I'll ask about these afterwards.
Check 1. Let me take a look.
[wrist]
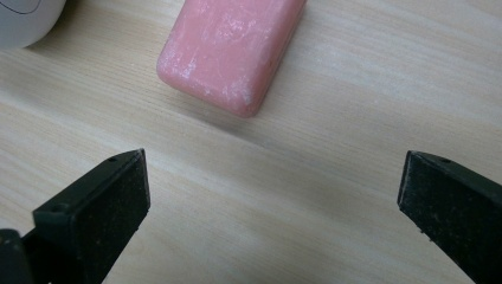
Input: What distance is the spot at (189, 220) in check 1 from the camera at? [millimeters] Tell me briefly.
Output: Roughly 149 mm from the viewpoint.
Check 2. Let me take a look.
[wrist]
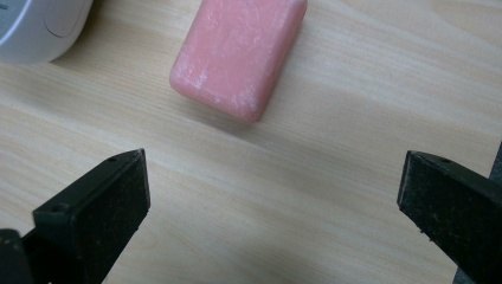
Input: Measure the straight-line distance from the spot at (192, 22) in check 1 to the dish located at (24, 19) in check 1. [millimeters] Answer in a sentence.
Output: I'd say 83 mm.
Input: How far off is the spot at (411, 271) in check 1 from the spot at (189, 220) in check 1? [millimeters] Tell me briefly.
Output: Estimated: 121 mm.
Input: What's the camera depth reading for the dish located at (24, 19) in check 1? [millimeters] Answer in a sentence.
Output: That's 125 mm.
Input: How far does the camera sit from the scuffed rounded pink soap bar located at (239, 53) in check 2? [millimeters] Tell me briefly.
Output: Somewhere near 133 mm.
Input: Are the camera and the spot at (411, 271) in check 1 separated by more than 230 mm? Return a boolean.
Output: False
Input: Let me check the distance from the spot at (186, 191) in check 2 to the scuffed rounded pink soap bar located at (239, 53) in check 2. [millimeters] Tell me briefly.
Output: 91 mm or so.
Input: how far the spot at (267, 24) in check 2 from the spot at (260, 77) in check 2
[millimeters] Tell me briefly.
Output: ~28 mm
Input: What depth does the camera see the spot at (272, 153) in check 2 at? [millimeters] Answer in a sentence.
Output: The spot at (272, 153) in check 2 sits about 159 mm away.
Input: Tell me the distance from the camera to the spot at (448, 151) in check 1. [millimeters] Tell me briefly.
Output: Somewhere near 130 mm.
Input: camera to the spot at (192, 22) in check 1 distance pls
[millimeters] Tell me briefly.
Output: Approximately 122 mm.
